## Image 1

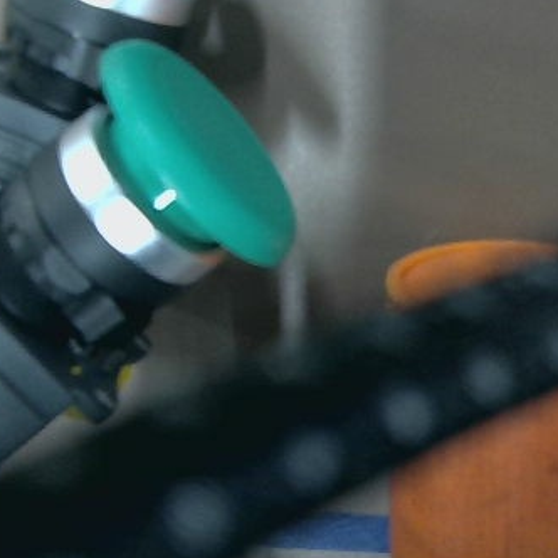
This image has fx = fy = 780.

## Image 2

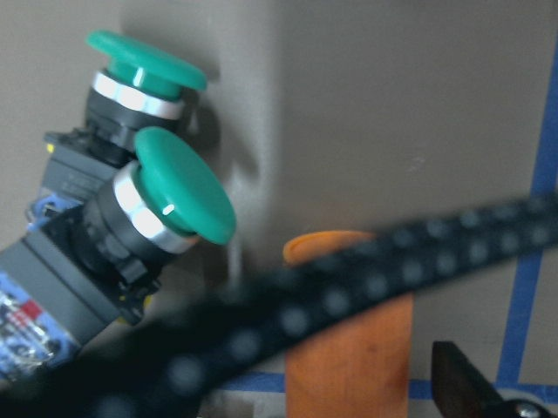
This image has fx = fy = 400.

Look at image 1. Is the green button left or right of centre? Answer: Left.
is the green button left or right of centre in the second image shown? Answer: Left.
